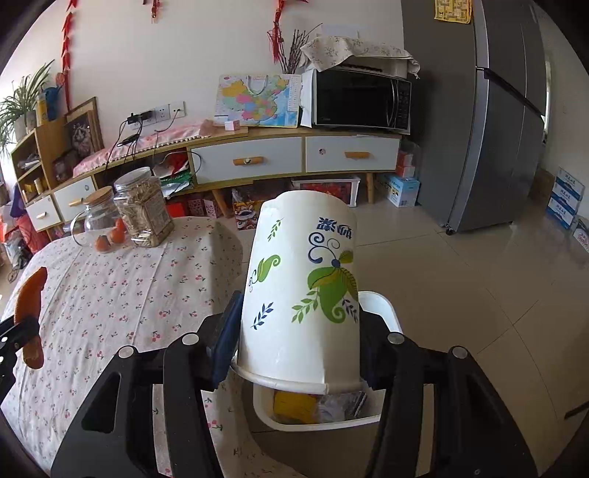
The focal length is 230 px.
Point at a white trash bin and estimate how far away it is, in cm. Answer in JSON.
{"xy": [383, 305], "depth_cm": 35.8}
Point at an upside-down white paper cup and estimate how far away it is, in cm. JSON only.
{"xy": [302, 287], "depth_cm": 8.2}
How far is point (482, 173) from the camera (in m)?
0.706
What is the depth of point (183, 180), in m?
0.865
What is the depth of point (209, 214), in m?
1.111
